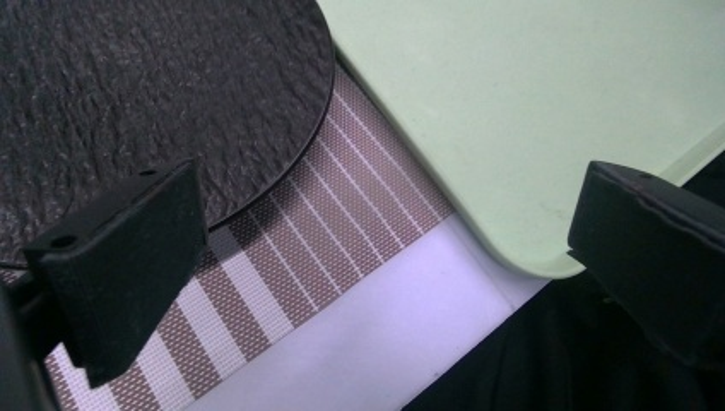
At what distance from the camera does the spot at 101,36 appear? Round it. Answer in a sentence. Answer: It's about 19 cm away.
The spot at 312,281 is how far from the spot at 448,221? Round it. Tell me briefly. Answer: Best guess: 7 cm.
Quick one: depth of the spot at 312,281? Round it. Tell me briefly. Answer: Looks like 17 cm.
